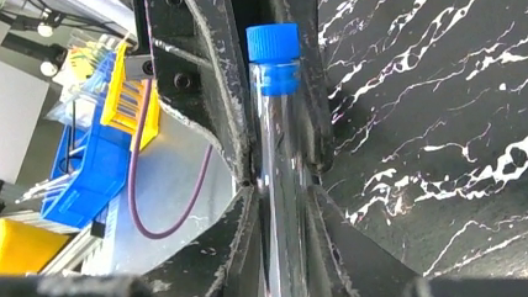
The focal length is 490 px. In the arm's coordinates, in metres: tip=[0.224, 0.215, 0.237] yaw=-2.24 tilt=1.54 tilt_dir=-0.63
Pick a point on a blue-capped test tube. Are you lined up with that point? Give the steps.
Blue-capped test tube: at (274, 44)
Going straight down, the gripper lands at: (282, 190)
Gap right in the image ≈ 0.037 m
Gap up in the image ≈ 0.009 m
Image right, in the arm's axes = (cos(yaw), sin(yaw)) = (cos(-2.24), sin(-2.24)) = (-0.620, -0.784)
Image up, in the arm's axes = (-sin(yaw), cos(yaw)) = (0.784, -0.620)
Move = gap right · image right + gap up · image up = 0.037 · (-0.620, -0.784) + 0.009 · (0.784, -0.620) = (-0.016, -0.035) m
Goal = tip + move = (0.224, 0.215) + (-0.016, -0.035) = (0.208, 0.180) m
Length of the move = √((-0.016)² + (-0.035)²) = 0.038 m
Lined up (within 0.02 m)? 0.038 ≥ 0.02, so no
